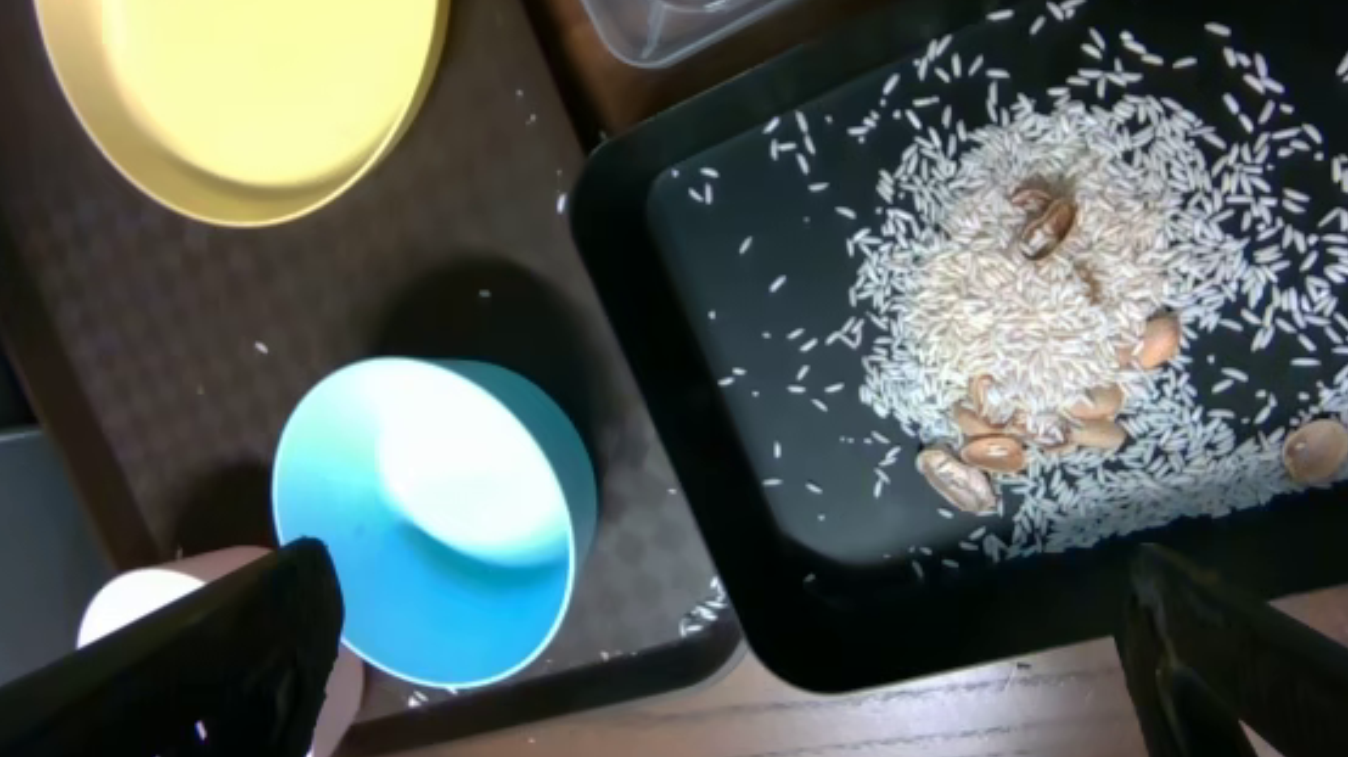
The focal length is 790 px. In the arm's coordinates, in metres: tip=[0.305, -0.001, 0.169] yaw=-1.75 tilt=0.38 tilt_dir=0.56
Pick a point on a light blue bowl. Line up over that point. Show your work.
Light blue bowl: at (458, 602)
Where the gripper would land: (861, 350)
Gap right in the picture: about -0.153 m
Gap up in the picture: about -0.106 m
Picture right, in the arm's axes = (cos(yaw), sin(yaw)) = (cos(-1.75), sin(-1.75)) = (-0.178, -0.984)
Picture up, in the arm's axes = (-sin(yaw), cos(yaw)) = (0.984, -0.178)
Move = gap right * picture right + gap up * picture up = -0.153 * (-0.178, -0.984) + (-0.106) * (0.984, -0.178) = (-0.077, 0.169) m
Goal = tip + move = (0.305, -0.001) + (-0.077, 0.169) = (0.228, 0.168) m
Distance to move = sqrt((-0.077)^2 + 0.169^2) = 0.186 m
Lined up before moving (within 0.02 m)? 0.186 >= 0.02, so no
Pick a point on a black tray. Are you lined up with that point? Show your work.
Black tray: at (862, 629)
Where the gripper would land: (861, 350)
Gap right in the picture: about 0.003 m
Gap up in the picture: about -0.097 m
Picture right, in the arm's axes = (cos(yaw), sin(yaw)) = (cos(-1.75), sin(-1.75)) = (-0.178, -0.984)
Picture up, in the arm's axes = (-sin(yaw), cos(yaw)) = (0.984, -0.178)
Move = gap right * picture right + gap up * picture up = 0.003 * (-0.178, -0.984) + (-0.097) * (0.984, -0.178) = (-0.096, 0.014) m
Goal = tip + move = (0.305, -0.001) + (-0.096, 0.014) = (0.209, 0.013) m
Distance to move = sqrt((-0.096)^2 + 0.014^2) = 0.097 m
Lined up (within 0.02 m)? 0.097 >= 0.02, so no
